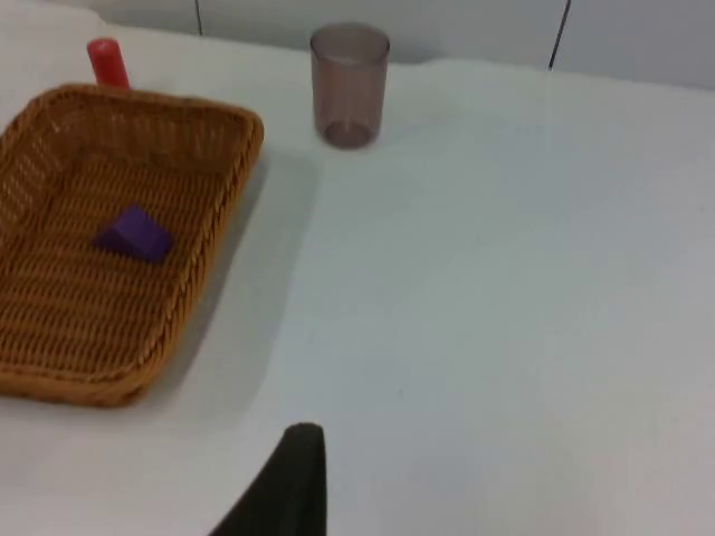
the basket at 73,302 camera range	0.50 metres
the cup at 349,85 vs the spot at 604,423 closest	the spot at 604,423
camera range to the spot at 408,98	0.71 metres
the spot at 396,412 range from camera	0.45 metres
